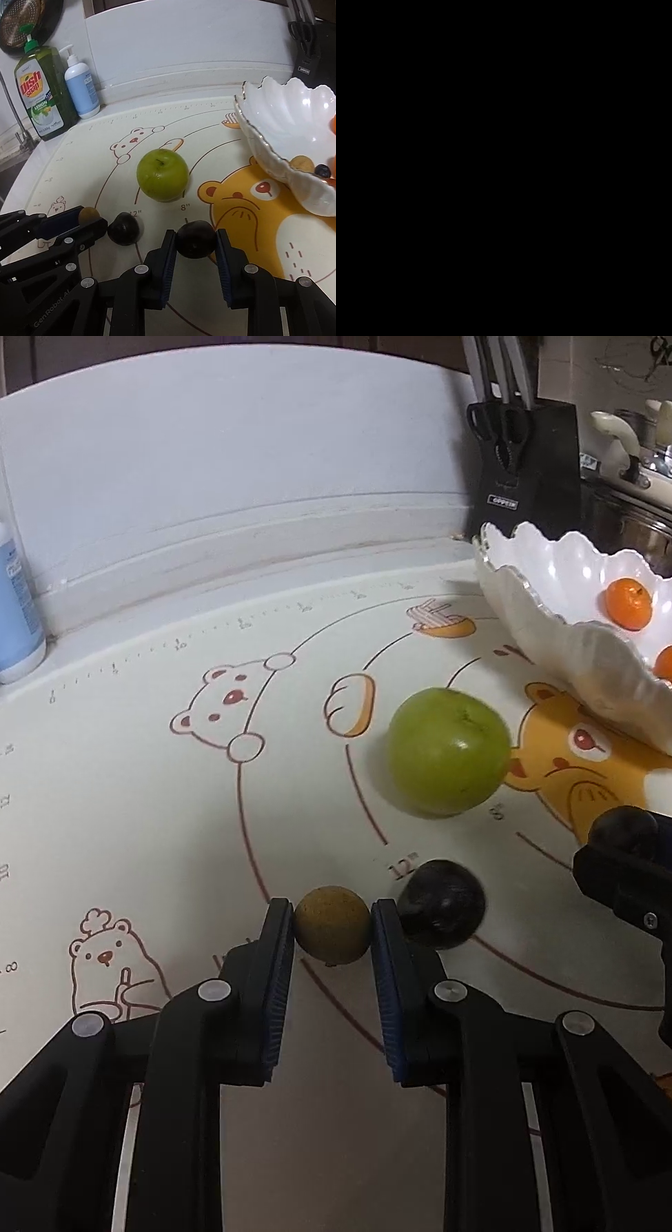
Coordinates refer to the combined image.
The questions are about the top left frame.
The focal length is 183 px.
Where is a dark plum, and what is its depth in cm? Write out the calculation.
Location: (196, 243)
Edge pixels: (175, 239), (217, 239)
Size in the image = 217 − 175 = 42 px
Real size ≈ 2.6 cm
Distance = focal length × real size / size in the image = 183 × 2.6 / 42 = 11.3 cm
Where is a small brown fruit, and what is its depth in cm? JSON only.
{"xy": [301, 164], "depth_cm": 15.8}
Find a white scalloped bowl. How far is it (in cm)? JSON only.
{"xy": [287, 122], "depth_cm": 24.5}
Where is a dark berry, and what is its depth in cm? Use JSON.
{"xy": [323, 170], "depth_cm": 16.1}
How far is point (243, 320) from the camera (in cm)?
10.1
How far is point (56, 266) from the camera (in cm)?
8.2
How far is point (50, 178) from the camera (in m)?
0.22
